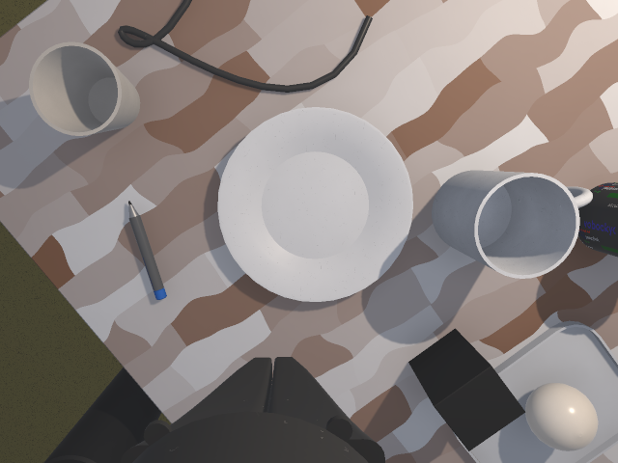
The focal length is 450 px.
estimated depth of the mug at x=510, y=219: 46.9 cm
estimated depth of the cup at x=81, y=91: 42.4 cm
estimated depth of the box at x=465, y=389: 40.2 cm
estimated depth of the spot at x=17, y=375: 127.7 cm
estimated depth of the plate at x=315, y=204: 46.0 cm
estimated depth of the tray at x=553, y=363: 49.8 cm
